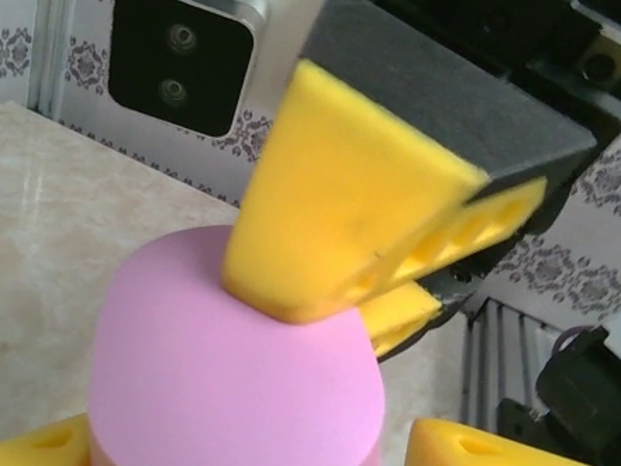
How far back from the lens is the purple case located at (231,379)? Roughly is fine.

7cm

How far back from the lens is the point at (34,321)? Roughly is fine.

44cm

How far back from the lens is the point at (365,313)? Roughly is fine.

13cm

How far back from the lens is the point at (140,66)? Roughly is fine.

16cm

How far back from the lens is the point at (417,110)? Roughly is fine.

8cm

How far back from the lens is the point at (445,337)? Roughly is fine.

64cm

